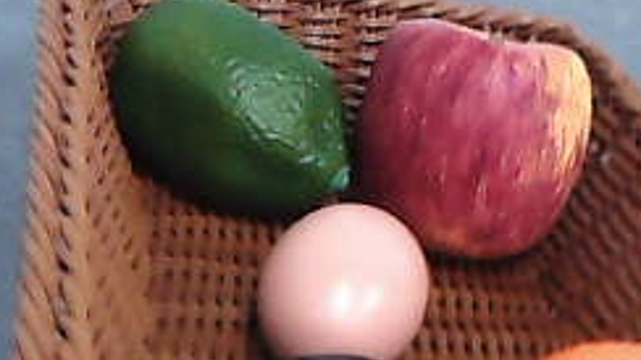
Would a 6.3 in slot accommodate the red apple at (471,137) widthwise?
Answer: yes
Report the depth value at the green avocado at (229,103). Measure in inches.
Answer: Close to 13.7 in.
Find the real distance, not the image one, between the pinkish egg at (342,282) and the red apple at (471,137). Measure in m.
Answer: Close to 0.075 m.
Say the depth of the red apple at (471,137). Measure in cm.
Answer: The depth is 34.2 cm.
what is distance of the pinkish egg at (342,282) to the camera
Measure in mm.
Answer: The camera is 292 mm from the pinkish egg at (342,282).
